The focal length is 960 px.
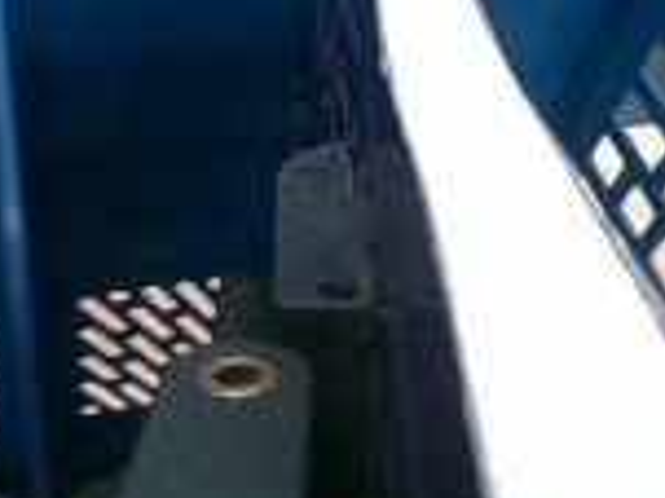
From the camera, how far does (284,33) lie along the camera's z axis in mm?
229

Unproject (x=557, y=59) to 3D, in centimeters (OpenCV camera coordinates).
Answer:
(6.3, -5.4, 26.9)

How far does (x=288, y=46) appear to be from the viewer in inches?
9.20

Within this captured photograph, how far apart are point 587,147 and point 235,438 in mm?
230

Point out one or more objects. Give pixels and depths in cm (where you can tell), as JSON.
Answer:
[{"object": "blue file rack", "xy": [116, 85], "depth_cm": 22.9}, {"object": "magazine", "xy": [521, 323]}]

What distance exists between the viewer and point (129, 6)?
0.690 feet

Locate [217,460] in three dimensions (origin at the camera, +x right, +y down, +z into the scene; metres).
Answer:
(-0.008, 0.015, 0.068)

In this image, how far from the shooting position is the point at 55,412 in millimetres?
351

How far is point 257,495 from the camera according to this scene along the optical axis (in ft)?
0.213

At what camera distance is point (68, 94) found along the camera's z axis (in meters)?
0.226

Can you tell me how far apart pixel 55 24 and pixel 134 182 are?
0.199ft

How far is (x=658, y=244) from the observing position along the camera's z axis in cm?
26.3

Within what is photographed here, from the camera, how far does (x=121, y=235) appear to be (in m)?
0.278

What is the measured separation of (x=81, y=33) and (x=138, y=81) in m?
0.021
